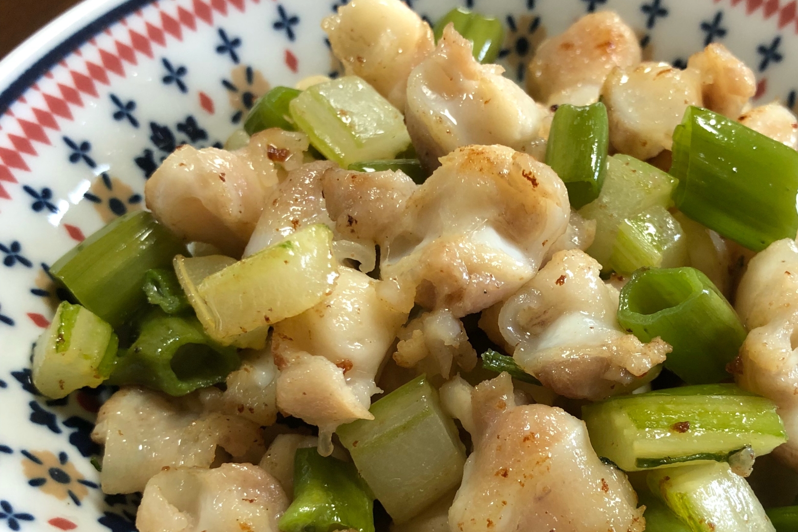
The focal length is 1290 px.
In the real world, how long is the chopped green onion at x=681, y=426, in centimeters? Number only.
2.6

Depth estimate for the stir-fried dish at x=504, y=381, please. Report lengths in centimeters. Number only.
18.0

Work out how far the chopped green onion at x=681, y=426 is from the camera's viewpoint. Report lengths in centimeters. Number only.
17.3

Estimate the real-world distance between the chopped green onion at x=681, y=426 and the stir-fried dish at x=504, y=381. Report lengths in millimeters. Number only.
25

